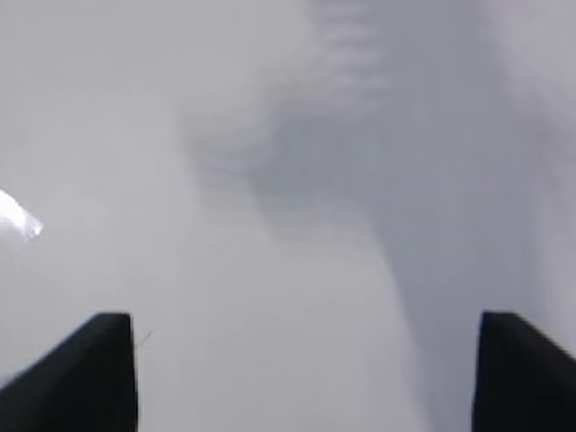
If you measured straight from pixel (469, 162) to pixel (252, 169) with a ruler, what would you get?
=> Around 8.7 cm.
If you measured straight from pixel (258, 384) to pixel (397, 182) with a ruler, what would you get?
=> Around 10.0 cm.
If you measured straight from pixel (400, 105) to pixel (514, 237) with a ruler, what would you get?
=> Around 7.2 cm.
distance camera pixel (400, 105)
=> That's 28.9 cm.
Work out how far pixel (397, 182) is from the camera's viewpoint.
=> Around 29.4 cm.
